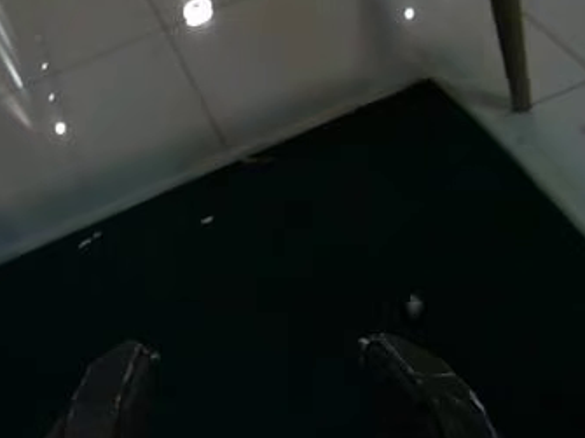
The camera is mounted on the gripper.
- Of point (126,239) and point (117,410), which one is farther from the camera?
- point (126,239)
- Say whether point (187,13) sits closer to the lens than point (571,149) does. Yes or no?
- no
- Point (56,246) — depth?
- 1033 mm
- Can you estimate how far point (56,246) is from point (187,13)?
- 550 mm
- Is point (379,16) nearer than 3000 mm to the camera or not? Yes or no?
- yes
